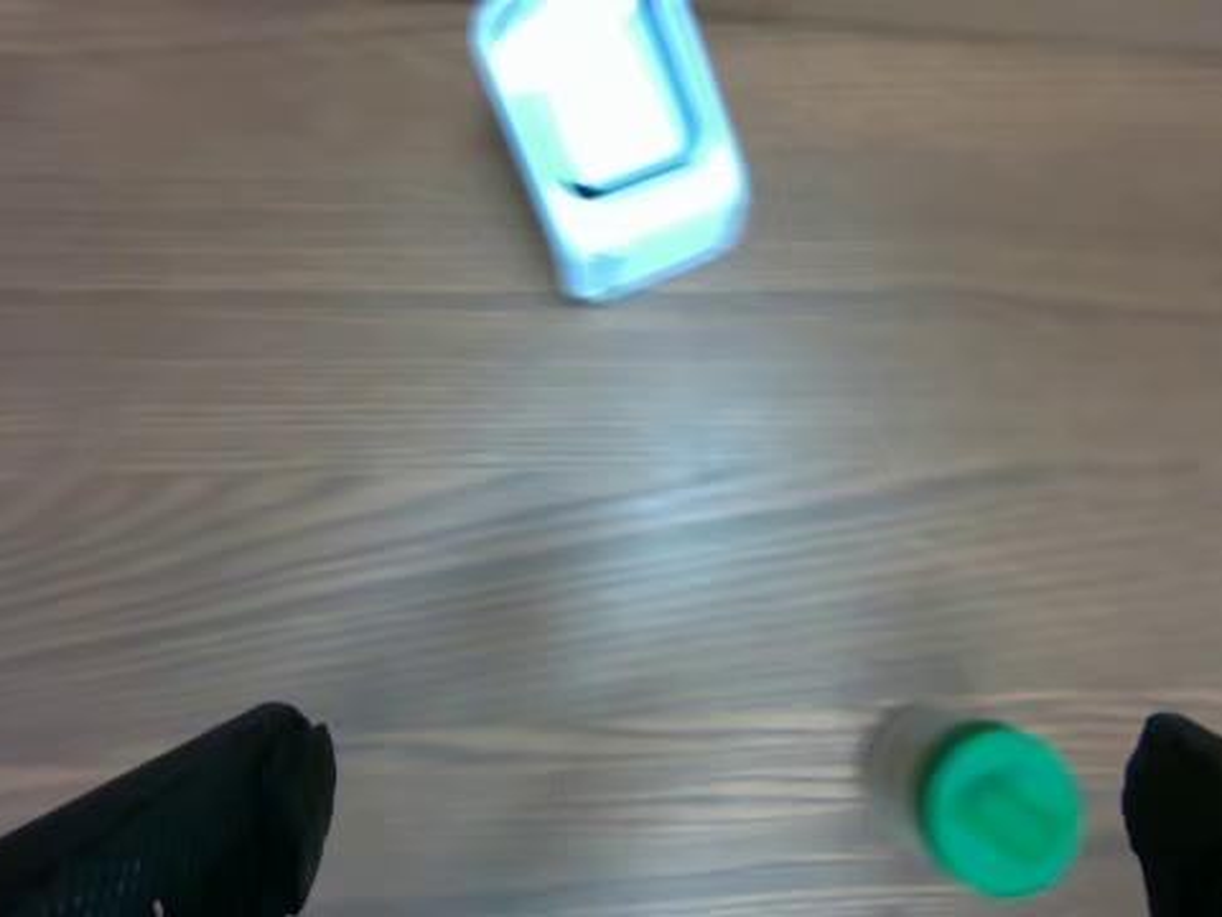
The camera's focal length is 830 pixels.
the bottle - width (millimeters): 61
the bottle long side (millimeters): 100
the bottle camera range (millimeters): 332
